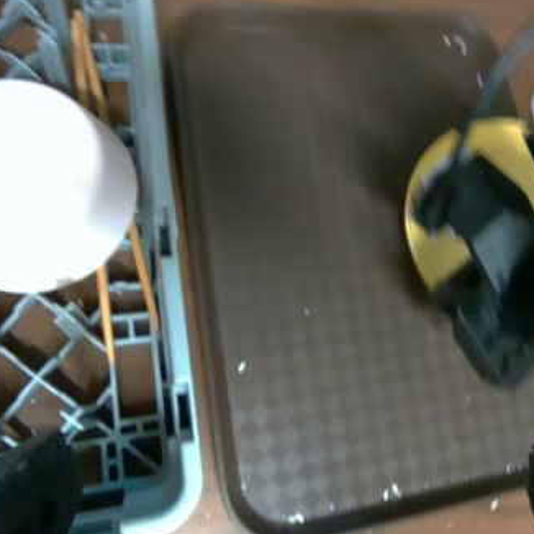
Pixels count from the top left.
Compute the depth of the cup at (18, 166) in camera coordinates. The z-distance from the camera to the cup at (18, 166) is 268mm.
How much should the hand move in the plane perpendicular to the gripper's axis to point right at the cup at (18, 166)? The in-plane displacement between the gripper axis and the cup at (18, 166) amounts to 141mm to the left and 3mm up.
